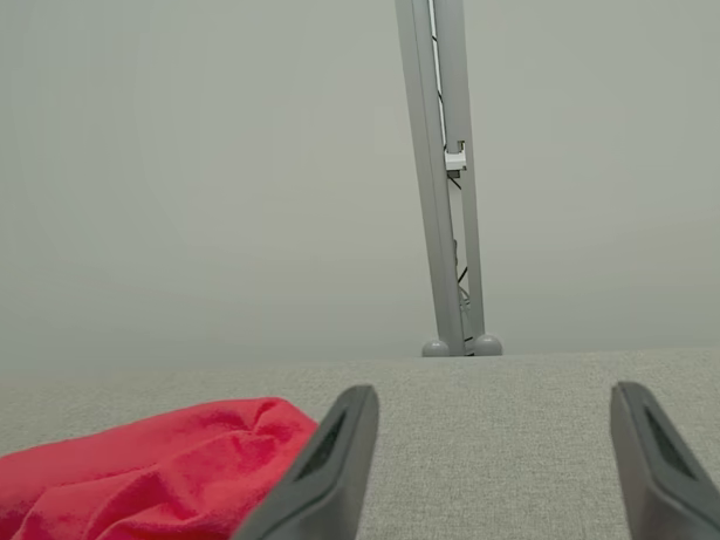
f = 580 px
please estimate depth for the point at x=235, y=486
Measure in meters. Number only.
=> 0.202
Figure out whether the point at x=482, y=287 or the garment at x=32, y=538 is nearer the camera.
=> garment at x=32, y=538
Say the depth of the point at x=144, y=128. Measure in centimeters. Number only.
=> 79.8
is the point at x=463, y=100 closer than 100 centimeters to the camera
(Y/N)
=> Y
